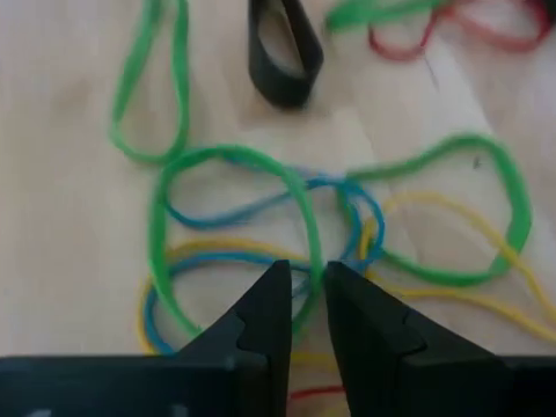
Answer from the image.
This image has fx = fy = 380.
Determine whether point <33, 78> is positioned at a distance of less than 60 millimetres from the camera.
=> Nope
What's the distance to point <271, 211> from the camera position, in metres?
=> About 0.123 metres
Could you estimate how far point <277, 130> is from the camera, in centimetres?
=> About 13.4 centimetres
